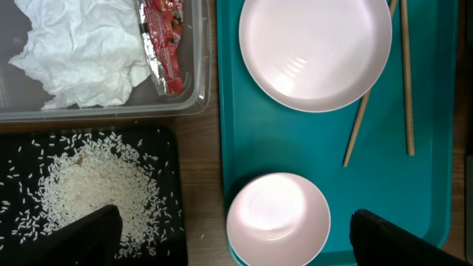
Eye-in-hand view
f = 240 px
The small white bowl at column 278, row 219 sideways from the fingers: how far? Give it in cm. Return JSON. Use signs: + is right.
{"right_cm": 5.4}
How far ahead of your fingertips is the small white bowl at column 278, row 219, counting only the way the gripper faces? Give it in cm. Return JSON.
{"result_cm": 16.4}
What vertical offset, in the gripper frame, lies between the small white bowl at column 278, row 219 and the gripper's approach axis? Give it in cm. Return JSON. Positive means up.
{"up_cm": -16.8}
